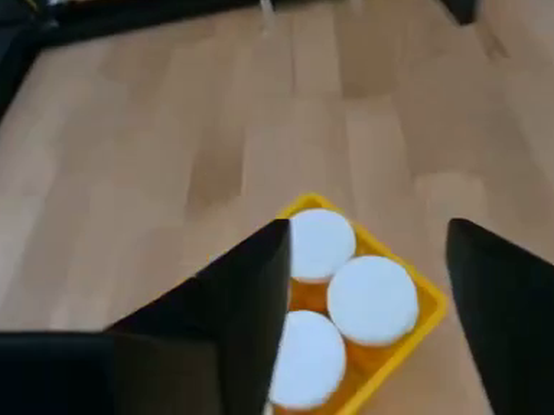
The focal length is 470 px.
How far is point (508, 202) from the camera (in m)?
0.326
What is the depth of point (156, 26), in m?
0.581
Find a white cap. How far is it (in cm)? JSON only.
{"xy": [371, 287], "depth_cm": 22.9}
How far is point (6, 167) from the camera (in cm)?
45.7
